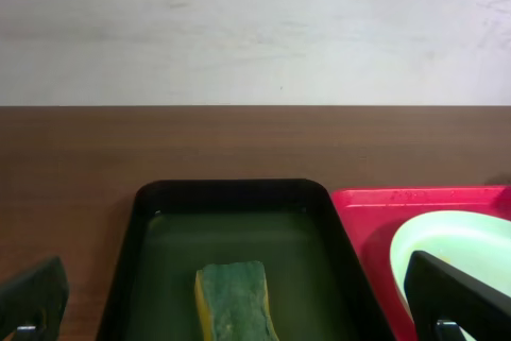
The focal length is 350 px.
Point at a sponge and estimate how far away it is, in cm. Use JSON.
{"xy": [232, 293], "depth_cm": 25.3}
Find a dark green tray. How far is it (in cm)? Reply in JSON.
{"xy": [206, 222], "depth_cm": 35.4}
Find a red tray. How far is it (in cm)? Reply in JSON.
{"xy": [373, 209], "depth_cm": 38.4}
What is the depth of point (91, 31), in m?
0.544
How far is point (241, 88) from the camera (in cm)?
61.5
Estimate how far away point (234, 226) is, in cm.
35.1
